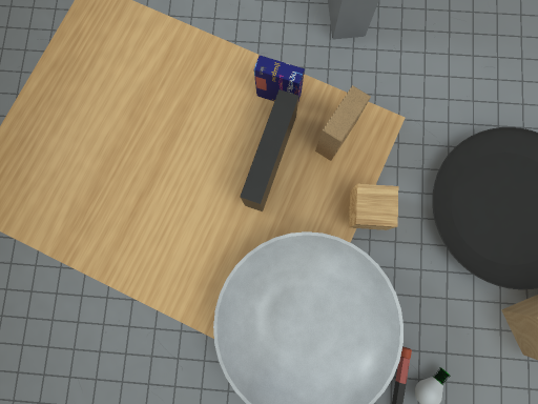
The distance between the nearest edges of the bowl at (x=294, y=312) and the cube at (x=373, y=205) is 0.7 in.
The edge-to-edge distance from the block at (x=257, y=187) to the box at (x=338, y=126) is 1.2 in.
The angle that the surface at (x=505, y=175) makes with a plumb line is 90°.
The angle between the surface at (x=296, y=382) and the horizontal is 32°.
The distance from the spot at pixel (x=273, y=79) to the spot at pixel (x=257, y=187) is 4.2 in.
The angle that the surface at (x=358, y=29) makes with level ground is 90°.
